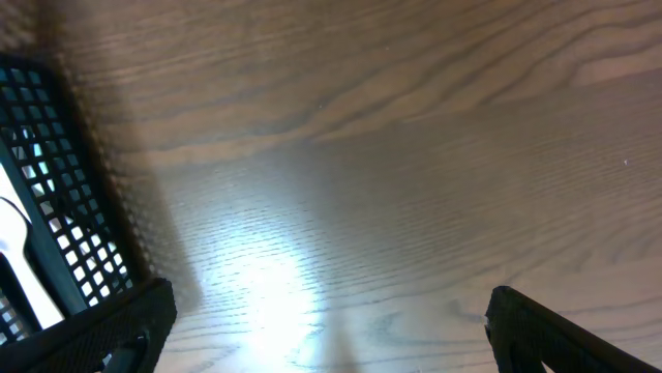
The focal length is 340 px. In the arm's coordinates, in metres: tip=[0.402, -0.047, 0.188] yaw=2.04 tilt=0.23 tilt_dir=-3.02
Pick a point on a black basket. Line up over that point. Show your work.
Black basket: pixel (90, 258)
Spot straight below the gripper: (311, 175)
Offset right in the image ~ -0.169 m
Offset up in the image ~ -0.055 m
Image right, in the arm's axes = (cos(yaw), sin(yaw)) = (cos(2.04), sin(2.04)) = (-0.452, 0.892)
Image up, in the arm's axes = (-sin(yaw), cos(yaw)) = (-0.892, -0.452)
Move = offset right * image right + offset up * image up = -0.169 * (-0.452, 0.892) + (-0.055) * (-0.892, -0.452) = (0.125, -0.126) m
Goal = tip + move = (0.402, -0.047) + (0.125, -0.126) = (0.527, -0.173) m
Length of the move = sqrt(0.125**2 + (-0.126)**2) = 0.177 m
Lined up before moving (within 0.02 m)? 0.177 >= 0.02, so no
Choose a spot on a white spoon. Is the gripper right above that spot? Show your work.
White spoon: pixel (44, 306)
Spot straight below the gripper: (311, 175)
Offset right in the image ~ -0.239 m
Offset up in the image ~ -0.117 m
Image right, in the arm's axes = (cos(yaw), sin(yaw)) = (cos(2.04), sin(2.04)) = (-0.452, 0.892)
Image up, in the arm's axes = (-sin(yaw), cos(yaw)) = (-0.892, -0.452)
Move = offset right * image right + offset up * image up = -0.239 * (-0.452, 0.892) + (-0.117) * (-0.892, -0.452) = (0.212, -0.160) m
Goal = tip + move = (0.402, -0.047) + (0.212, -0.160) = (0.614, -0.207) m
Length of the move = sqrt(0.212**2 + (-0.160)**2) = 0.266 m
Lined up (within 0.02 m)? 0.266 >= 0.02, so no
